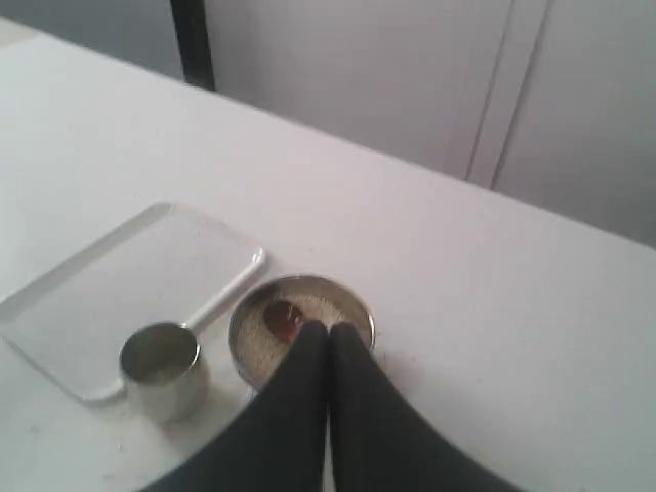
Give the depth of the surface at (260, 415) relative to the camera. I need it in mm. Answer: 77 millimetres
Which is farther away in this picture, the surface at (515, 130) or the surface at (301, 438)? Answer: the surface at (515, 130)
please estimate depth for the surface at (68, 72)
I need it in mm. Answer: 1045 millimetres
Tell me how far into the scene the surface at (526, 88) sits, measured from the camera. I need it in mm. Answer: 907 millimetres
I'm wondering how far the surface at (30, 433) is from the surface at (260, 415). I need it in mm. Answer: 500 millimetres
Compute the depth of the surface at (640, 55) in camera coordinates. I need it in mm. Answer: 784 millimetres
How far does the camera sit from the surface at (30, 433) in mm? Answer: 469 millimetres
